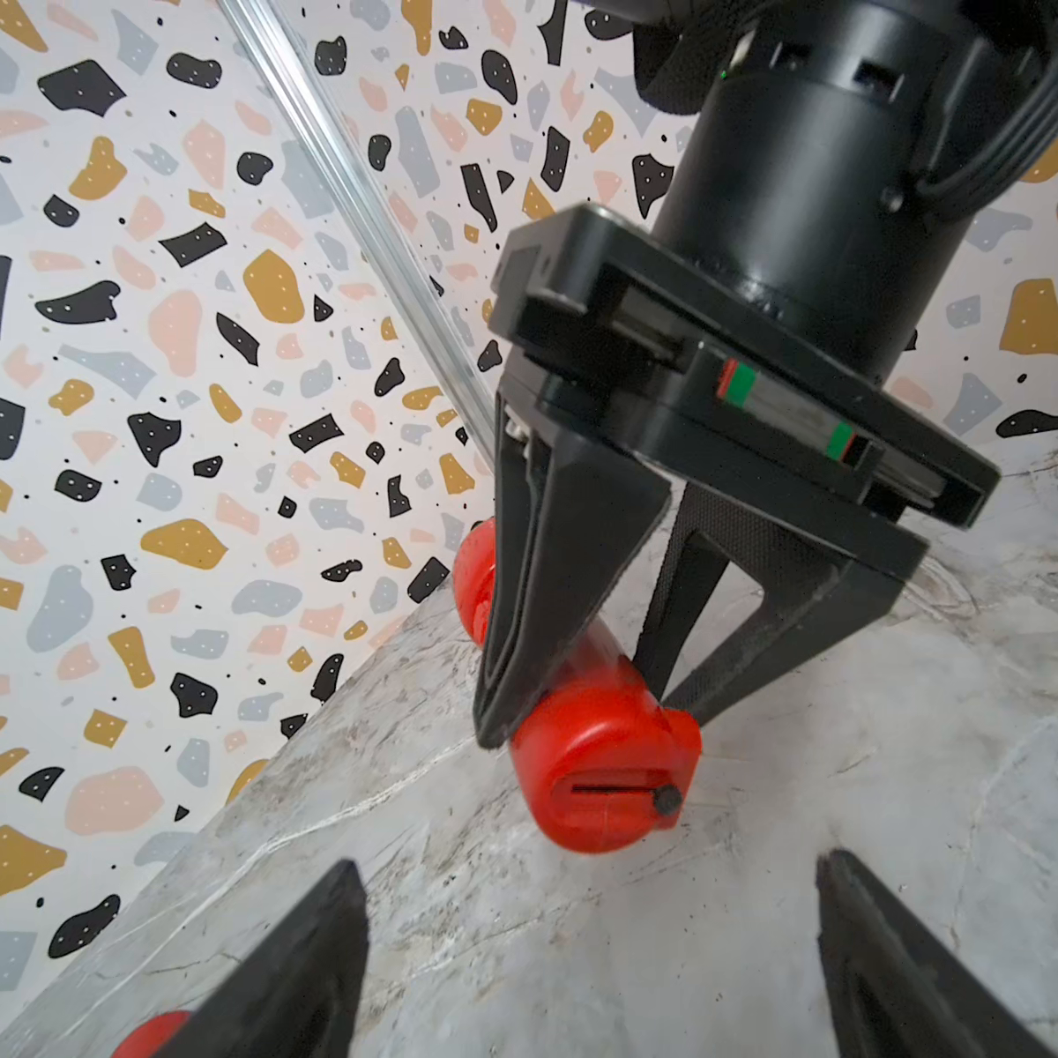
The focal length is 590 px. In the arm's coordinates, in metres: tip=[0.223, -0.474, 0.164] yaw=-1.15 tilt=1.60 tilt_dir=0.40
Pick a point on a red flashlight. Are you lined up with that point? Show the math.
Red flashlight: at (606, 778)
Spot straight below the gripper: below the image
Gap right in the image ~ 0.000 m
Gap up in the image ~ 0.029 m
Image right, in the arm's axes = (cos(yaw), sin(yaw)) = (cos(-1.15), sin(-1.15)) = (0.408, -0.913)
Image up, in the arm's axes = (-sin(yaw), cos(yaw)) = (0.913, 0.408)
Move = gap right * image right + gap up * image up = 0.000 * (0.408, -0.913) + 0.029 * (0.913, 0.408) = (0.026, 0.012) m
New position = tip + move = (0.223, -0.474) + (0.026, 0.012) = (0.249, -0.462) m
Length of the move = sqrt(0.026**2 + 0.012**2) = 0.029 m
Lined up (within 0.02 m)? 0.029 >= 0.02, so no
